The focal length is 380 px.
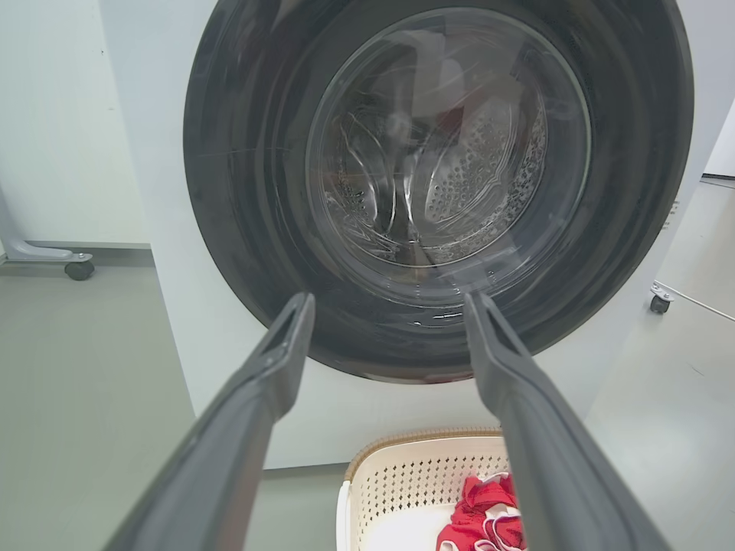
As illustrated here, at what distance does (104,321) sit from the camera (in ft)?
2.61

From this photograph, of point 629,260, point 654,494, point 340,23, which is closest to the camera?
point 340,23

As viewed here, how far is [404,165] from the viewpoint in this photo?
1.356 feet

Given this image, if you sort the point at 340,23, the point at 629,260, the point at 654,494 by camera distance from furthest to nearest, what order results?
the point at 654,494 → the point at 629,260 → the point at 340,23

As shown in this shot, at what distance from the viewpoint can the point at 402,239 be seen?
17.65 inches

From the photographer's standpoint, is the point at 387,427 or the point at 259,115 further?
the point at 387,427

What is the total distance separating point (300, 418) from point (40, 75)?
0.90 metres

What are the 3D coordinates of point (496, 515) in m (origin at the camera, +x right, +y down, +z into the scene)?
(0.164, 0.307, 0.449)

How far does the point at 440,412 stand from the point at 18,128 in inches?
42.39

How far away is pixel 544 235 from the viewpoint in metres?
0.43

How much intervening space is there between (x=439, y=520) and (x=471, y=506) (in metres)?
0.05

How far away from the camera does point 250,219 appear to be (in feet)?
1.21

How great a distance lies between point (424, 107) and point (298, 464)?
536 millimetres

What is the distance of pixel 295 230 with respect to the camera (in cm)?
39.4

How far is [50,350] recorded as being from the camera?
70.5 centimetres

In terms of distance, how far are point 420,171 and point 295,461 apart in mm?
469

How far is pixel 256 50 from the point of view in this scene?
29.8 centimetres

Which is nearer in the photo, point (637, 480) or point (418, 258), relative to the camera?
point (418, 258)

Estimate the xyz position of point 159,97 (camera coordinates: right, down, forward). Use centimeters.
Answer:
(-17.2, -14.7, 31.7)

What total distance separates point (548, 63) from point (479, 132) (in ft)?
0.29

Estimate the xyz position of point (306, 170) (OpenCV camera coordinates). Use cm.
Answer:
(-5.9, -10.4, 37.6)

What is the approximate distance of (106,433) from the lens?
0.58 metres
